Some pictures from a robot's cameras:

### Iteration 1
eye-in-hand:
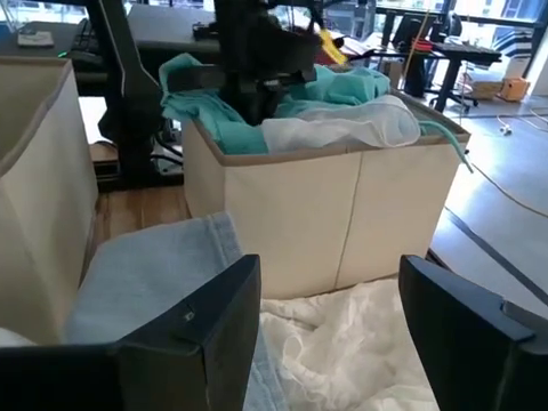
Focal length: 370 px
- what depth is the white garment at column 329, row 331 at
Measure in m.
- ~0.371 m
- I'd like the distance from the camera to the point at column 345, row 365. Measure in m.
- ~0.335 m
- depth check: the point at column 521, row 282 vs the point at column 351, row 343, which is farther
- The point at column 521, row 282

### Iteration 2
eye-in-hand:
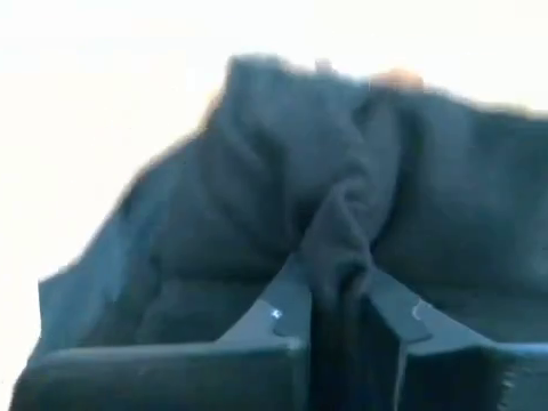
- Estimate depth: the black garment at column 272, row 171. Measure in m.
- ~0.176 m
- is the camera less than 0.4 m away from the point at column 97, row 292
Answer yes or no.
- Yes
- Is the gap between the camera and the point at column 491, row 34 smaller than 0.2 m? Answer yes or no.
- No
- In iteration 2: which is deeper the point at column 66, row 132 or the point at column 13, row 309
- The point at column 66, row 132
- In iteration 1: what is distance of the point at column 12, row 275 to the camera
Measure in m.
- ~0.317 m
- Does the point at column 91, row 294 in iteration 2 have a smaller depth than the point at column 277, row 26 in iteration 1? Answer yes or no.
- Yes
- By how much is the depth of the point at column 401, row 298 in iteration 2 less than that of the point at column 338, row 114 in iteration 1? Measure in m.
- 0.276 m
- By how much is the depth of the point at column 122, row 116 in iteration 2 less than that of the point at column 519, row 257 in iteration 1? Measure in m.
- 1.645 m
